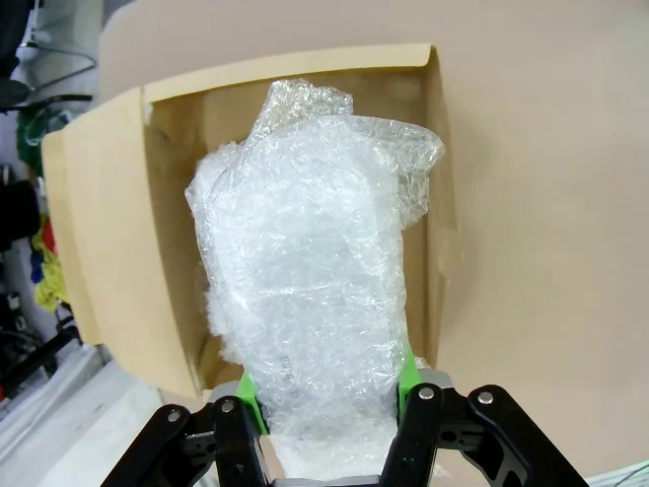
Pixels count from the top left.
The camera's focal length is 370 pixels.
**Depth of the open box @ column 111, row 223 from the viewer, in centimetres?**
~25.0 centimetres.

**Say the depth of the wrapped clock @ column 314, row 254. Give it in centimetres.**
~9.9 centimetres.

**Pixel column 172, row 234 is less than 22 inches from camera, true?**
Yes.

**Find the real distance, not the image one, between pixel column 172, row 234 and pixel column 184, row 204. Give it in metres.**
~0.027 metres.

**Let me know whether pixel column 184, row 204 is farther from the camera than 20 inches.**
No.

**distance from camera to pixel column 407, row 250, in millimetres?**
~294 millimetres.

